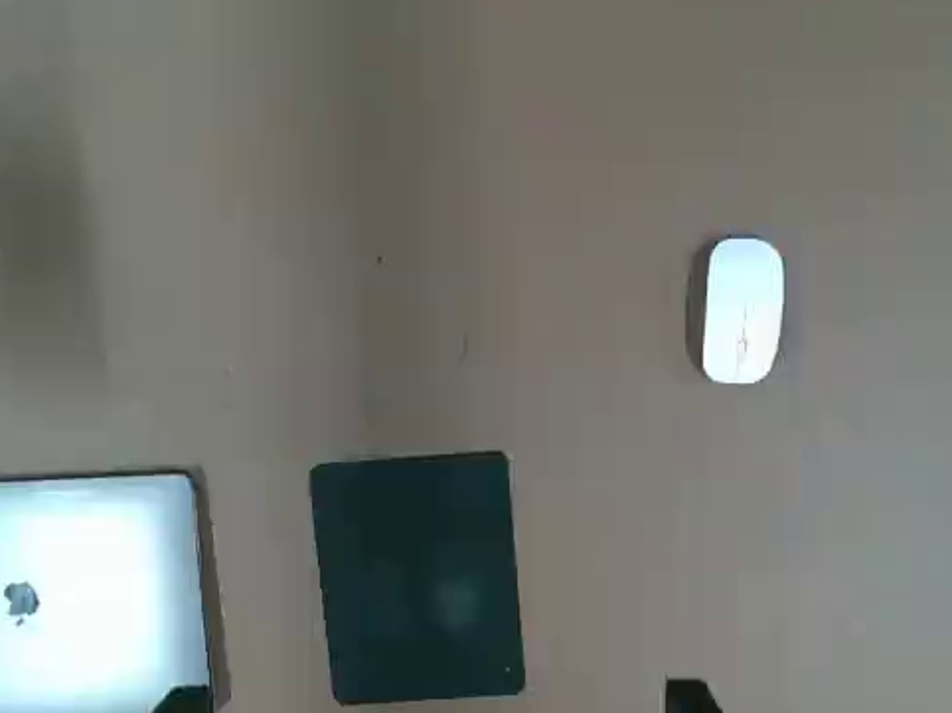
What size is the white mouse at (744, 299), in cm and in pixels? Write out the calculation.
Physical span ~ 11.3 cm
Opposite edges: (740, 384), (748, 238)
Span in the image = sqrt((748 - 740)**2 + (384 - 238)**2) = 146 px
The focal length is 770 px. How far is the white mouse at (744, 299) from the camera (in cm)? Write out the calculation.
Distance from the camera = focal length * physical span / span in the image = 770 * 11.3 / 146 = 59.6 cm
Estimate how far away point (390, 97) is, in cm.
59.6
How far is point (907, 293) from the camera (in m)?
0.600
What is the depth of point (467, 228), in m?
0.605
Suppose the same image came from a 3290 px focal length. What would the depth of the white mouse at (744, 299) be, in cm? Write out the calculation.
Distance from the camera = focal length * physical span / span in the image = 3290 * 11.3 / 146 = 254.6 cm
